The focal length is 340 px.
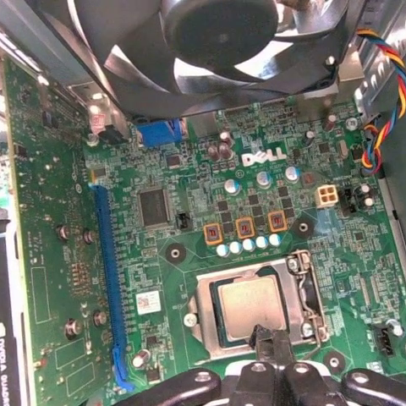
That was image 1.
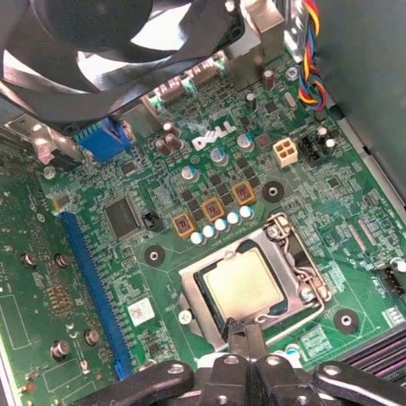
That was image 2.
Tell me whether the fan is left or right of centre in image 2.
left
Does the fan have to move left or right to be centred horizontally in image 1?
left
